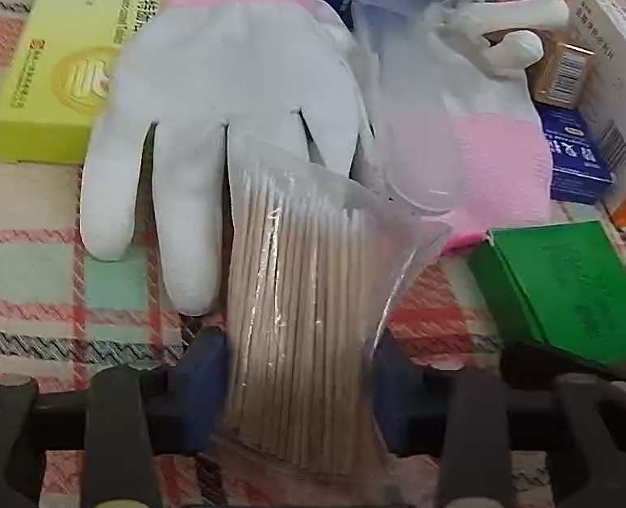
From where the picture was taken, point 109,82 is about 18.8 cm away.
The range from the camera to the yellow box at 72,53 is 19.7 cm.
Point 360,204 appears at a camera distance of 15.6 cm.
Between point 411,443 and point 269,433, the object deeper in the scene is point 269,433.
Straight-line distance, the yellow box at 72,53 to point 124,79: 3.2 cm.
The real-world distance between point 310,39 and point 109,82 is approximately 7.1 cm.
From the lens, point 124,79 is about 18.5 cm away.
